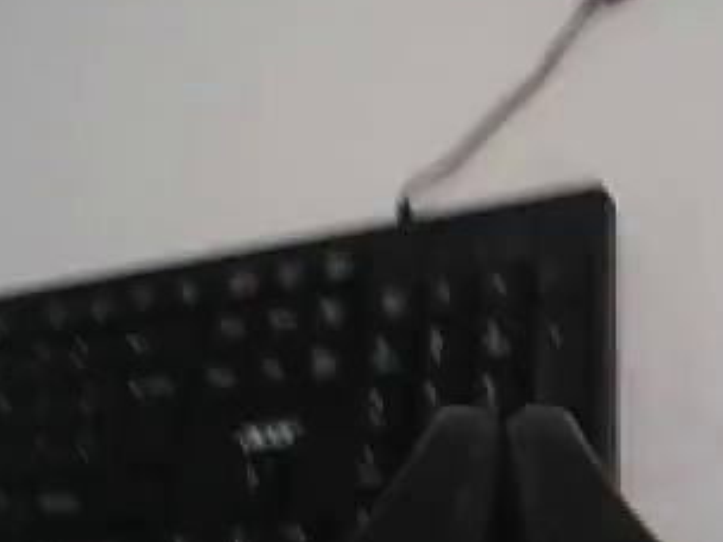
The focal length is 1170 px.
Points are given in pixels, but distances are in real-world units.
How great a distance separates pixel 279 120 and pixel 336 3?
0.077 m

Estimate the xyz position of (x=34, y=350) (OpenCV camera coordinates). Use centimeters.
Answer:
(-12.0, 2.9, 45.2)

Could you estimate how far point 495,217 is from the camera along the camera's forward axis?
15.60 inches

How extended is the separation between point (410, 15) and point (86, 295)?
188 mm

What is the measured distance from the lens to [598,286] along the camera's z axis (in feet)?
1.185

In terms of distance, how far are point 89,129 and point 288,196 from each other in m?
0.140

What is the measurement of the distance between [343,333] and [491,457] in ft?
0.947

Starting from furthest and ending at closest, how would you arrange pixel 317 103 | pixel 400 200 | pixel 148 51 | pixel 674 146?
1. pixel 148 51
2. pixel 317 103
3. pixel 400 200
4. pixel 674 146

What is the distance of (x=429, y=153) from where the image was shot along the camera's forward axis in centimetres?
46.2

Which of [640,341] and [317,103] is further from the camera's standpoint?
[317,103]

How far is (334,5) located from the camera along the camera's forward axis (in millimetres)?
555

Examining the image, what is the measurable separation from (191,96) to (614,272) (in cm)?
25.1

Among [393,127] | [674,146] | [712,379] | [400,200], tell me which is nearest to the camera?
[712,379]

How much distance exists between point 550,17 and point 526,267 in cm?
15.2

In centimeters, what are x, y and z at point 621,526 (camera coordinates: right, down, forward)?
(2.0, 2.0, 9.0)

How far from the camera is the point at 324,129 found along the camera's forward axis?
1.638 ft

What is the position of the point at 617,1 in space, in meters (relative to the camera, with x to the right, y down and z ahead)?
(0.105, -0.111, 0.472)

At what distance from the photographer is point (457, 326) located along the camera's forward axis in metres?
0.372

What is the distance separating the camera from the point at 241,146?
20.32 inches

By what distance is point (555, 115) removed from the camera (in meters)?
0.446

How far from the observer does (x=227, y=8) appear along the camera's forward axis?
0.592 metres

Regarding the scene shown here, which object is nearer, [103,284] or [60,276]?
[103,284]

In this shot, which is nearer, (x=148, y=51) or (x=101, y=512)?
(x=101, y=512)
